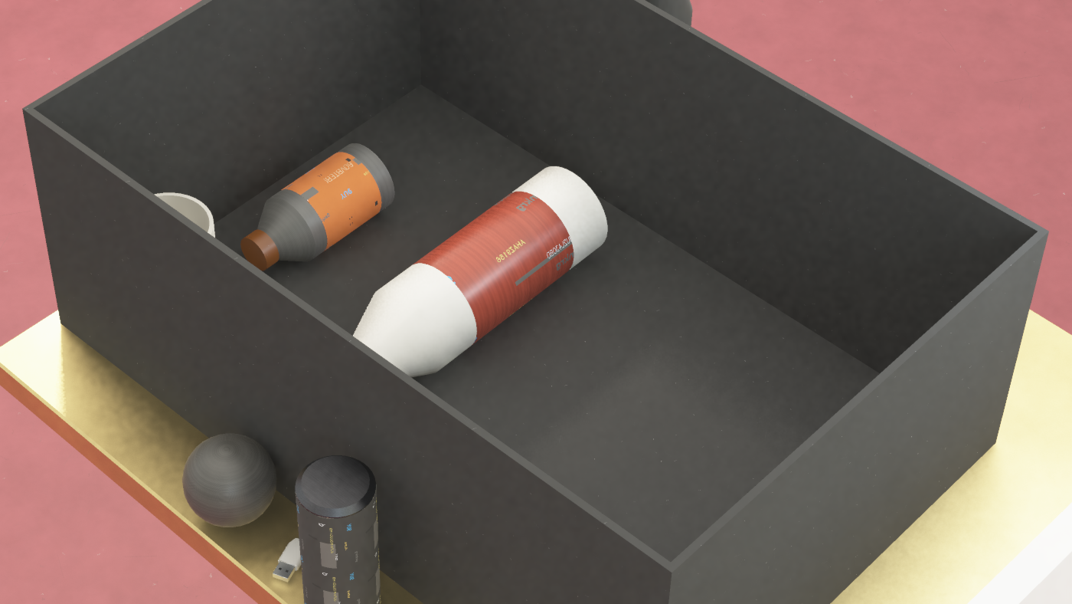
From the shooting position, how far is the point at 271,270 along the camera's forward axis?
6.052 feet

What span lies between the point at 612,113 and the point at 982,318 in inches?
15.60

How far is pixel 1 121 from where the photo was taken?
2.907 m

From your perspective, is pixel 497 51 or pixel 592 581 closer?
pixel 592 581

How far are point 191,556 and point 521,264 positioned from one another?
811mm

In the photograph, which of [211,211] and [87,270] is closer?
[87,270]

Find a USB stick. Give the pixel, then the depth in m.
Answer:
(288,561), 1.637 m

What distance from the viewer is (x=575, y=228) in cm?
180.1

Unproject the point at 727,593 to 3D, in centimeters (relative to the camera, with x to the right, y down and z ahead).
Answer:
(12.1, 18.3, 146.2)

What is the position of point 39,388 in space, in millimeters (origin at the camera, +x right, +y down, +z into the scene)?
(-375, 66, 1755)

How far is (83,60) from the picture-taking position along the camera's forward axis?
299.2 centimetres

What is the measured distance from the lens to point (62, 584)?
240.8cm

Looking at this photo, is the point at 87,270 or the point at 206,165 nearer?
the point at 87,270

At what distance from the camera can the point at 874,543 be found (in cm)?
163.8

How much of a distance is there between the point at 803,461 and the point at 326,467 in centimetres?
31.7

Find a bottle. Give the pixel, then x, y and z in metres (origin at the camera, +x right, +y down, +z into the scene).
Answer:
(484, 273), at (-0.039, -0.022, 1.749)

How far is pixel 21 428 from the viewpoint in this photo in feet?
8.384

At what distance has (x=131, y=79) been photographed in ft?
5.613

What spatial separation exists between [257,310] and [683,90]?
398mm
